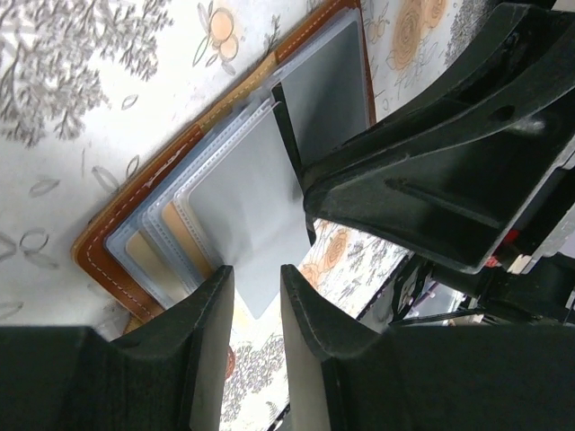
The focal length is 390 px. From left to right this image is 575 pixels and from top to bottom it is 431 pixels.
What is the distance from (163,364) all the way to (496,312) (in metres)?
0.456

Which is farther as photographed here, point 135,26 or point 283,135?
point 283,135

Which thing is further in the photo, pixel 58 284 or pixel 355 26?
pixel 355 26

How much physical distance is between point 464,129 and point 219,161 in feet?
0.297

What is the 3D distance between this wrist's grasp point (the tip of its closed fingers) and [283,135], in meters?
0.054

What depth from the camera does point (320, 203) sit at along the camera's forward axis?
160mm

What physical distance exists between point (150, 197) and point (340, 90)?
0.101 metres

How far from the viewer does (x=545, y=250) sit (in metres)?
0.164

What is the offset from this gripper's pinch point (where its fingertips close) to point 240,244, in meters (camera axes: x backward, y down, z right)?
(-0.012, -0.008, -0.007)

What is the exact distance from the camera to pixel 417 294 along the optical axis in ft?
1.472

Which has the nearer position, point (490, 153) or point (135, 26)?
point (135, 26)

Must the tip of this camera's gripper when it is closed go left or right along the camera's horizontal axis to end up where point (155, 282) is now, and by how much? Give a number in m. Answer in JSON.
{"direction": "left", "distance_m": 0.034}

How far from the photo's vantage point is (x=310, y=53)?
0.154 m

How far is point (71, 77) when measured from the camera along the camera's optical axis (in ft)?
0.303

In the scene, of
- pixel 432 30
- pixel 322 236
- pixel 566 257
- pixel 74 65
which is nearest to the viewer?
pixel 74 65

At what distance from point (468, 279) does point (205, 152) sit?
40.5cm

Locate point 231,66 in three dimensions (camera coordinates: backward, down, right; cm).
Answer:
(-13.3, -5.1, -2.0)

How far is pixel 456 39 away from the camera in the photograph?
30.7 cm

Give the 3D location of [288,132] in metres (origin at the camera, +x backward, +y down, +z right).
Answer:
(-0.158, -0.034, 0.000)

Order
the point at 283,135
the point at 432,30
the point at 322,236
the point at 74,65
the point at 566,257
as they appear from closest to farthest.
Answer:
the point at 74,65
the point at 283,135
the point at 322,236
the point at 432,30
the point at 566,257

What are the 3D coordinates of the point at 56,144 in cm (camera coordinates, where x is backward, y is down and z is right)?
(-9.4, -1.8, -5.9)

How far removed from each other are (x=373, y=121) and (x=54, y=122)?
0.176 meters

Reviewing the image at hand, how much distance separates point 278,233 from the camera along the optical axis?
178 millimetres

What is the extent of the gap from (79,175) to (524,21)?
17.7cm

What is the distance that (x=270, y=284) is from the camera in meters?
0.195

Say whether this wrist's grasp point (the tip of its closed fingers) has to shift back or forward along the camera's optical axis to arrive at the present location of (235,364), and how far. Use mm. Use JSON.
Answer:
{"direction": "forward", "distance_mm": 60}

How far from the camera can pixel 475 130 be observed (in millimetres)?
144
